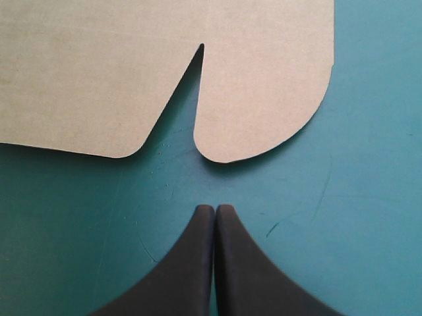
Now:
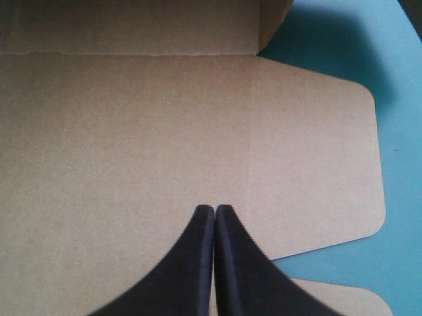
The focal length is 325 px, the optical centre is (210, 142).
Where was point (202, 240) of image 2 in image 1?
on the gripper
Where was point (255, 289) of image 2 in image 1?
on the gripper
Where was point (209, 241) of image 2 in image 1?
on the gripper
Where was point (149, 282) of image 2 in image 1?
on the gripper
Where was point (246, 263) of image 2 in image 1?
on the gripper
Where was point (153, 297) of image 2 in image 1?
on the gripper
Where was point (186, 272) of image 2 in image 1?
on the gripper
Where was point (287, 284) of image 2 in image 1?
on the gripper
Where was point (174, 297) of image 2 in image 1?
on the gripper
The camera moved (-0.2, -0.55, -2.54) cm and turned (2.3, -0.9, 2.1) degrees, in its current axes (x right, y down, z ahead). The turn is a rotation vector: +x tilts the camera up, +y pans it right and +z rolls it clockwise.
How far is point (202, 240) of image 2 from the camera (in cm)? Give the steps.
Same point in image 1: it moves with the camera, so can't triangulate
Depth ≈ 9.1 cm
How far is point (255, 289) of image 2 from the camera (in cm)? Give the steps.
Same point in image 1: it moves with the camera, so can't triangulate
Depth ≈ 6.8 cm
